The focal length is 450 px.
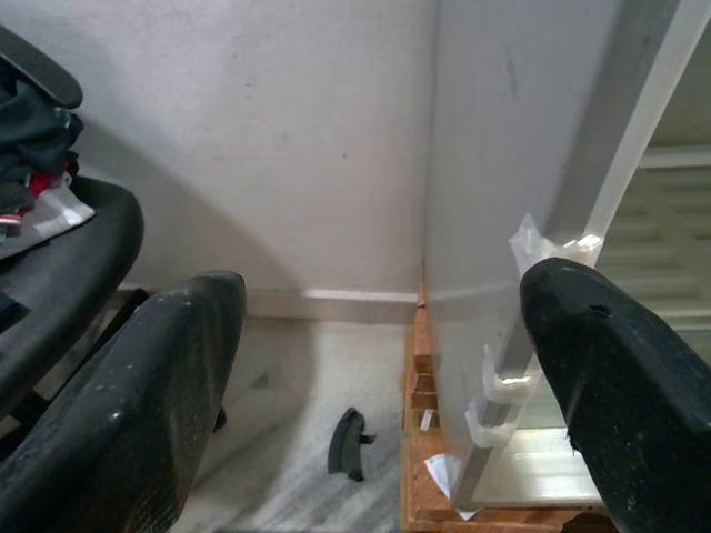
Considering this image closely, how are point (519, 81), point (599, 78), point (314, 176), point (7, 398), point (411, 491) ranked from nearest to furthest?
point (599, 78)
point (519, 81)
point (7, 398)
point (411, 491)
point (314, 176)

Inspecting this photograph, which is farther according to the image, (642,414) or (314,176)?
(314,176)

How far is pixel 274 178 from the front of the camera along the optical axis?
2.529 feet

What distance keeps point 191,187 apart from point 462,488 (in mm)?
640

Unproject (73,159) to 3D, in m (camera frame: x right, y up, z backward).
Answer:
(-0.366, 0.139, -0.574)

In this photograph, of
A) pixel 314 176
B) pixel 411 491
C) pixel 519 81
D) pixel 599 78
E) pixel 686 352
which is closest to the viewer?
pixel 686 352

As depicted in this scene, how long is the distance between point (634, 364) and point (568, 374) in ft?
0.062

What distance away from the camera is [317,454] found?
2.680 feet

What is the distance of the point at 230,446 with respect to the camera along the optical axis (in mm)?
836

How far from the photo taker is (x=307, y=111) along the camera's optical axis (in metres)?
0.677

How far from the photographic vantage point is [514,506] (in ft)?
1.759

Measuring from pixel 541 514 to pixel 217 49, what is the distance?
2.463 ft

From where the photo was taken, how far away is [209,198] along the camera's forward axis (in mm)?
813

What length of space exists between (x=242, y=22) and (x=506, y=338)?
54.6 centimetres

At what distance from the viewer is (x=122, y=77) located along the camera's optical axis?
661 millimetres

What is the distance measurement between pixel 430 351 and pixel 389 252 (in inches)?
8.75

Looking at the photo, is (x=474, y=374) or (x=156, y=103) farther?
(x=156, y=103)

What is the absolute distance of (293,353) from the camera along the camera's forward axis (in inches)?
37.66

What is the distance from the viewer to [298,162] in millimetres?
745

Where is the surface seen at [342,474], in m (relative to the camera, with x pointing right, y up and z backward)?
(-0.031, -0.363, -0.792)

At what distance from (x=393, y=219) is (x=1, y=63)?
1.892 ft

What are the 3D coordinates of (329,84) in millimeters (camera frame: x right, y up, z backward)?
(-44, 261, -644)

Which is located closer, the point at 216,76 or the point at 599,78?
the point at 599,78
